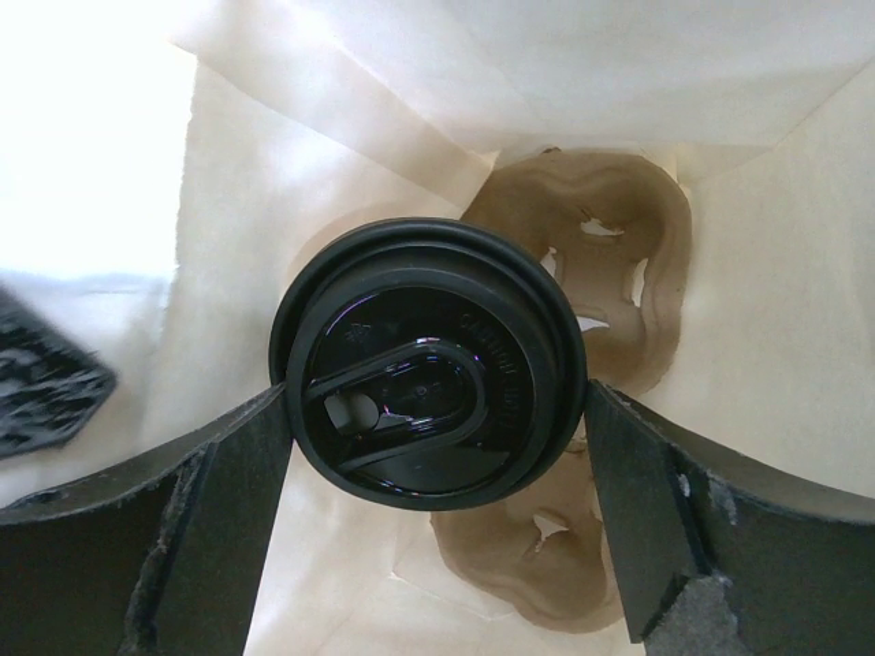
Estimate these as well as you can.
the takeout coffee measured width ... 9 cm
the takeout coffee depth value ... 14 cm
